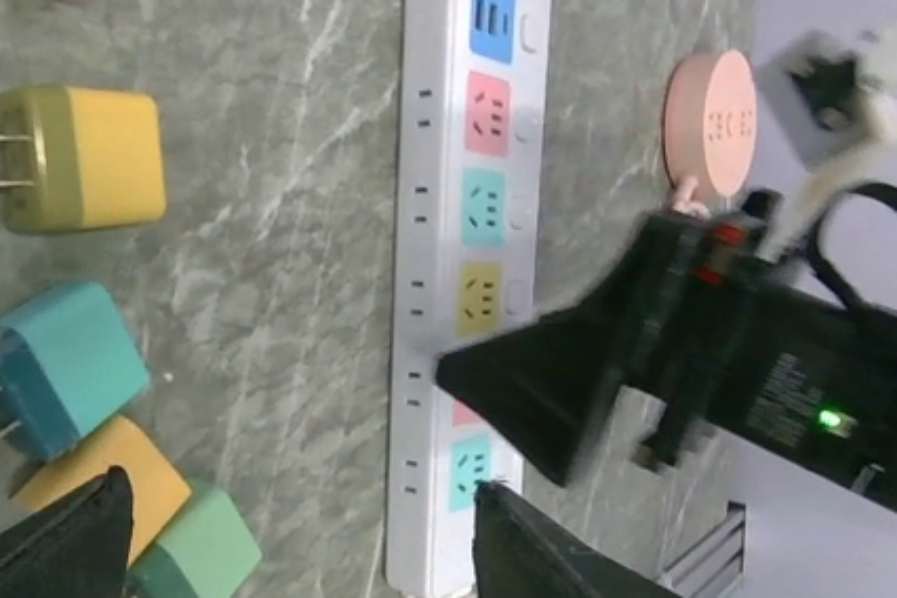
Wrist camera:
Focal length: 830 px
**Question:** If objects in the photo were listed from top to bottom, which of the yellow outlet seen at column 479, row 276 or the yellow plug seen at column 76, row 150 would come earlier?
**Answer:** the yellow plug

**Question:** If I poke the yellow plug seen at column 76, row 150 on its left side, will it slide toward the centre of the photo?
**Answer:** yes

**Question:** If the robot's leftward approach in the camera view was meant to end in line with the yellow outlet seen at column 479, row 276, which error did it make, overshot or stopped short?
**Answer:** overshot

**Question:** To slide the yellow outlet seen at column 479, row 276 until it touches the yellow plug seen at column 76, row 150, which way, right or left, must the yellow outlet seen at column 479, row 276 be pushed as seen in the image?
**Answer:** left

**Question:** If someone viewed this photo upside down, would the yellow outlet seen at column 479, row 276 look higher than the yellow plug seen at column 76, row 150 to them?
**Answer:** yes

